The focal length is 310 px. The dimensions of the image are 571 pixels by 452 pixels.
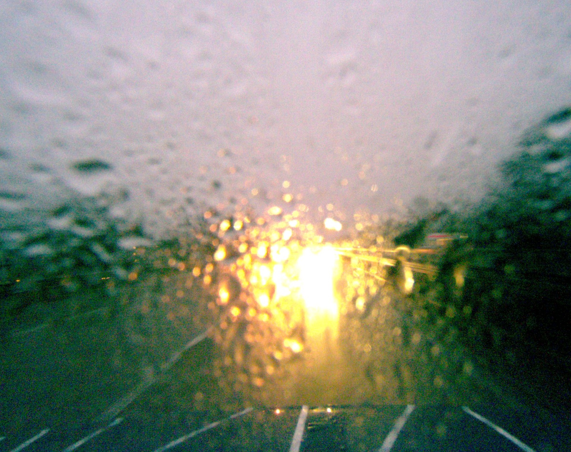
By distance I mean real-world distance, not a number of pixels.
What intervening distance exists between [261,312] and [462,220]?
45.9m

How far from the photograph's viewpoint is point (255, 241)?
206ft

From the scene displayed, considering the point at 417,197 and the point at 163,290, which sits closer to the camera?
the point at 163,290

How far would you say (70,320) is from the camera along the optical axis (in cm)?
821

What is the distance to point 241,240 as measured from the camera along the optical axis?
6173cm

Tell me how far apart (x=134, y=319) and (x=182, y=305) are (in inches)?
70.4

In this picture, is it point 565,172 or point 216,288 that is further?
point 565,172

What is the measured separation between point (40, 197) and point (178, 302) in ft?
59.7

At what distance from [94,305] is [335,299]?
788cm

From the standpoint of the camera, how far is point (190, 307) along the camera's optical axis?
9.18m

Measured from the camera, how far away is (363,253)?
25.1m

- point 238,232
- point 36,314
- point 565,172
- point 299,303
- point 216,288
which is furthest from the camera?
point 238,232

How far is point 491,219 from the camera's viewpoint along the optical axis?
37042 mm

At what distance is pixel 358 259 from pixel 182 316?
21752 mm

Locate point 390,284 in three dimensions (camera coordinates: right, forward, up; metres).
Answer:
(4.00, 11.38, -2.22)

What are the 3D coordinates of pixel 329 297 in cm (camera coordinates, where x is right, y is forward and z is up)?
(141, 950, -226)

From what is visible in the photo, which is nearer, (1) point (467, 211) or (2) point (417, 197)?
(1) point (467, 211)

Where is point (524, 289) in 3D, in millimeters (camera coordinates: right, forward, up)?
(4215, 5110, -1103)

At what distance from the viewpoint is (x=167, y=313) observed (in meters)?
8.54

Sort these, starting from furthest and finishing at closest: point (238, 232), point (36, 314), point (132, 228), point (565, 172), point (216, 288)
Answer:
point (238, 232) → point (565, 172) → point (132, 228) → point (216, 288) → point (36, 314)

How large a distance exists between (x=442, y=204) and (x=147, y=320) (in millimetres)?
44145

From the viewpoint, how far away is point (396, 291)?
10.3 meters

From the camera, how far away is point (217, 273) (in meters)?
21.7
